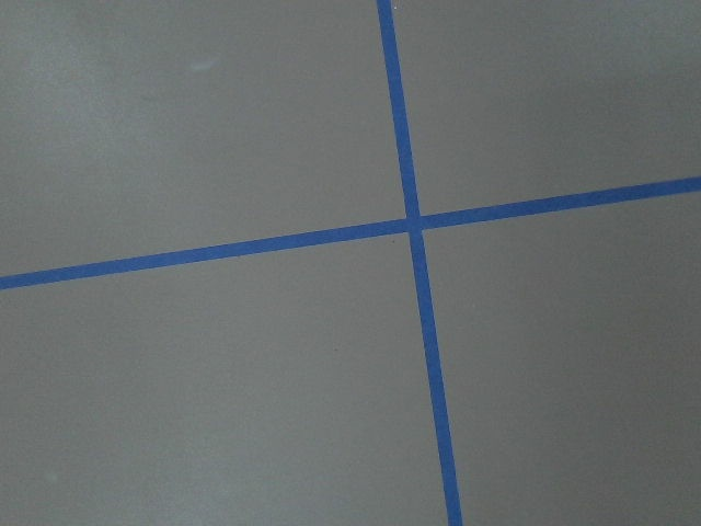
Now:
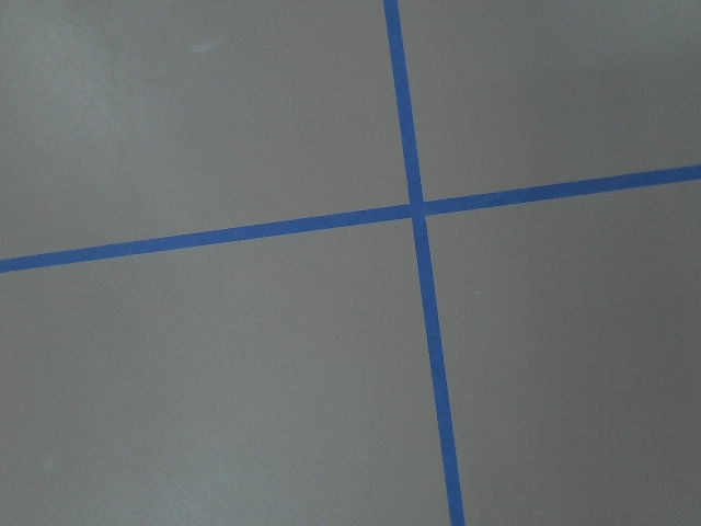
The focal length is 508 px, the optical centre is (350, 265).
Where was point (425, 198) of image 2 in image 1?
[422, 213]
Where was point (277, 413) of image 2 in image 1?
[277, 426]
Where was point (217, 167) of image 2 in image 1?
[216, 183]
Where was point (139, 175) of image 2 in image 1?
[140, 192]
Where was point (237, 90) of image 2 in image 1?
[235, 107]
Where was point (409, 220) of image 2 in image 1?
[405, 235]
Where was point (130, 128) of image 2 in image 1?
[131, 146]
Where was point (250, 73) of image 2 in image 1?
[248, 91]
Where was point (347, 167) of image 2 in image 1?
[345, 182]
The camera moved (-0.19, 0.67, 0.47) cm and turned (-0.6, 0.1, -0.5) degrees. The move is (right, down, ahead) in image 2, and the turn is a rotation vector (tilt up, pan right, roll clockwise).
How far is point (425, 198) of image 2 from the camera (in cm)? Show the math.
Same point in image 1: (422, 213)
Lens distortion: small
With the camera's turn undone = (422, 213) rotated by (0.6, -0.1, 0.5) degrees = (422, 208)
Parallax in y = 208 - 198 = 10 px
Pixels from centre = 208 - 265 = -57 px
Depth = (focal length * move down - pixels from centre * move ahead) / parallax = (508 * 0.67 - (-57) * 0.47) / 10 = (340.36 - (-26.79)) / 10 = 367.15 / 10 = 36.7 cm
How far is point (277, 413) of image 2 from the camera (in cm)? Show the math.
Same point in image 1: (277, 426)
Lens distortion: small
With the camera's turn undone = (277, 426) rotated by (0.6, -0.1, 0.5) degrees = (275, 420)
Parallax in y = 420 - 413 = 7 px, too small to triangulate
Estimated depth ~ 37.8 cm
